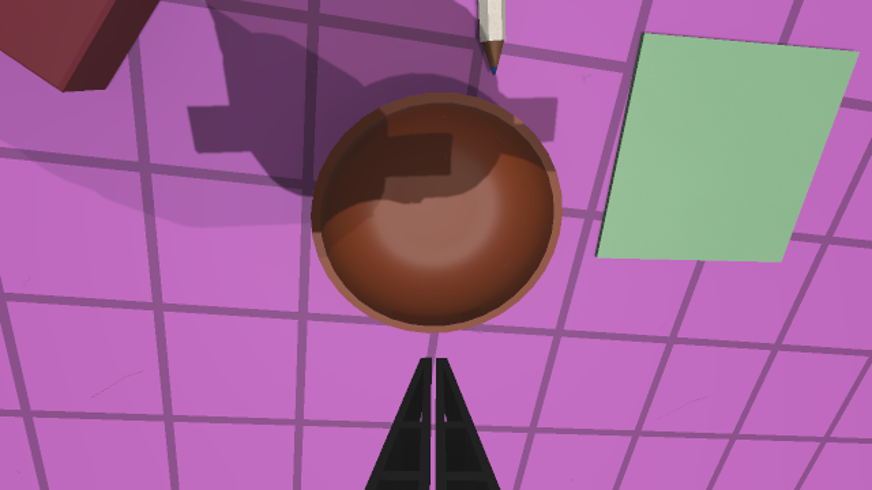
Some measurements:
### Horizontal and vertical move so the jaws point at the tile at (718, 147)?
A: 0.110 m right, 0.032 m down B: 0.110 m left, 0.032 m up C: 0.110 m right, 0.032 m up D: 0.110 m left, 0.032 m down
C

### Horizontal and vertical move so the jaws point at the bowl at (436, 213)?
0.001 m right, 0.009 m up

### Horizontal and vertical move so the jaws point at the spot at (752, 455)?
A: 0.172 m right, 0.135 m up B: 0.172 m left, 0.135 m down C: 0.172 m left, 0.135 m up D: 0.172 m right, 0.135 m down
D

